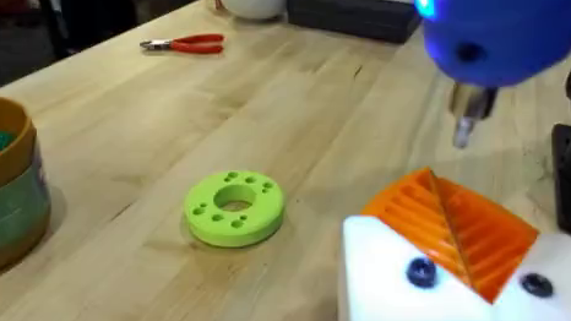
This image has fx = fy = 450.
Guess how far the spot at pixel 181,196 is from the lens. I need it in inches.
17.4
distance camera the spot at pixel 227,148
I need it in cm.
51.0
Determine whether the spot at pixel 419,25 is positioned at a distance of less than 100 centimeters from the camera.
yes
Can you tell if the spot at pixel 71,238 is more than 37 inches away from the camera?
no
